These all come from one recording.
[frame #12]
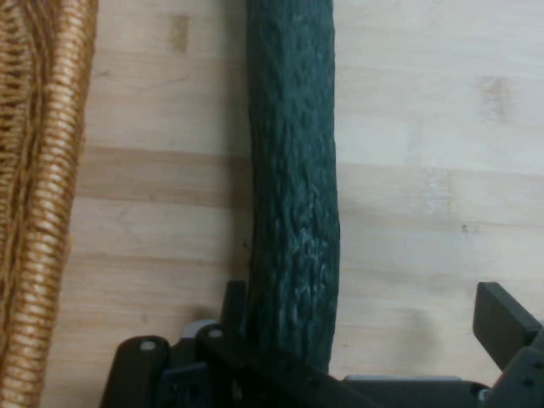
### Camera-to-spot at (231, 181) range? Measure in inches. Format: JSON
{"result_in": 9.1}

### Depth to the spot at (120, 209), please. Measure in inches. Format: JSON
{"result_in": 8.8}

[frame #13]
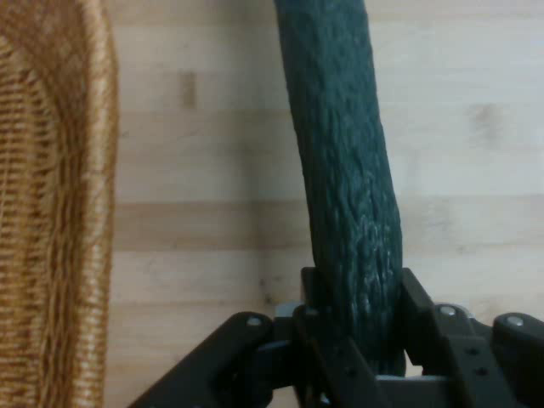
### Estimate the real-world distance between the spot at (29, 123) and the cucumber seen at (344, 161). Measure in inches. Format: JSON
{"result_in": 7.0}

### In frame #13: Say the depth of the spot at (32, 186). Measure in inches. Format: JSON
{"result_in": 9.8}

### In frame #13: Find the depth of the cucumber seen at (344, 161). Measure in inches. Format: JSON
{"result_in": 6.0}

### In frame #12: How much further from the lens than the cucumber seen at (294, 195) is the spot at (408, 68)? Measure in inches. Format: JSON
{"result_in": 3.2}

